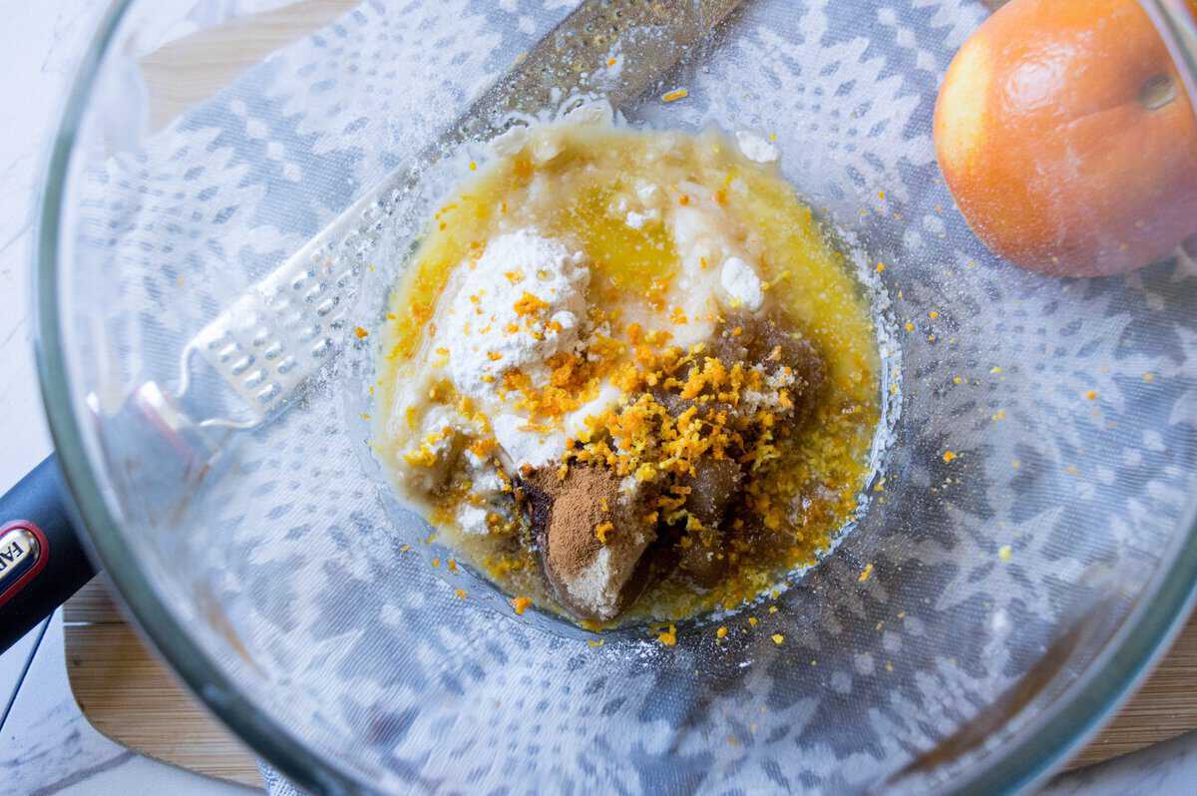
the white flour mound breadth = 0.04 m
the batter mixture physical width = 0.12 m
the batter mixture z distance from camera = 0.30 m
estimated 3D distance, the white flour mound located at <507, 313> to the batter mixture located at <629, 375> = 0.03 m
